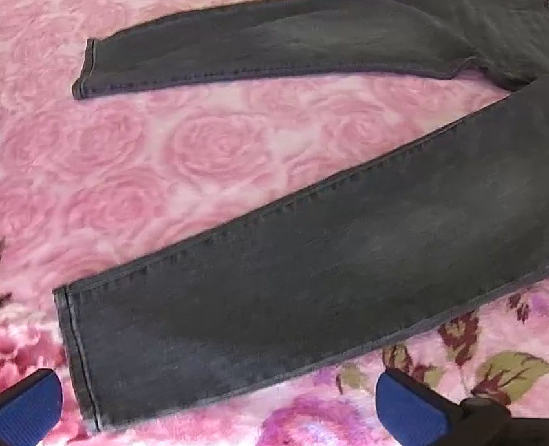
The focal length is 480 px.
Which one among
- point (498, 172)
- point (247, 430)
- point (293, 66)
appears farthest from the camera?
point (293, 66)

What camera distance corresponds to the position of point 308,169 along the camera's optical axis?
50.4cm

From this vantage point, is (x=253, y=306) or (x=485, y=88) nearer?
(x=253, y=306)

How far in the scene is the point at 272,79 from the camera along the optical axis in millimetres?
598

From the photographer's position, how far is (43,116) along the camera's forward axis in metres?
0.595

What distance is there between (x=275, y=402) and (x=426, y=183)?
10.25 inches

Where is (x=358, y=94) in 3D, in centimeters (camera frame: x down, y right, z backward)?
(-15.8, 10.4, -57.4)

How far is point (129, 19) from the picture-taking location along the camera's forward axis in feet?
2.328

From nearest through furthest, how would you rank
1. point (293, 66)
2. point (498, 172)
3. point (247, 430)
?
1. point (247, 430)
2. point (498, 172)
3. point (293, 66)

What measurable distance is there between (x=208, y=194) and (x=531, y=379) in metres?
0.359

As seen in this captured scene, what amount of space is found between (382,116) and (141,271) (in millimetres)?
323

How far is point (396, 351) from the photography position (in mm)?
389

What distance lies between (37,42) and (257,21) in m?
0.373

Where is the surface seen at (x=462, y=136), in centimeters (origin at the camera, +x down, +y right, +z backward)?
(-10.0, 21.1, -50.9)

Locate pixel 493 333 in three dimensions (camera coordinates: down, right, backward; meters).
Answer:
(0.093, 0.196, -0.389)

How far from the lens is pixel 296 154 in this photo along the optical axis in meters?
0.518

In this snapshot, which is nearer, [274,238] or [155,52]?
[274,238]

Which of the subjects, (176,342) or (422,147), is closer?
(176,342)

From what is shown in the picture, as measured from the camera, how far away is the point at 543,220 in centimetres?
43.8

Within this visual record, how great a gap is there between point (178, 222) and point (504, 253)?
12.54 inches

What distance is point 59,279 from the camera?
437 mm

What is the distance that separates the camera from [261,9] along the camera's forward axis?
26.28 inches

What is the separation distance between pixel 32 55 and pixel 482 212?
693 millimetres
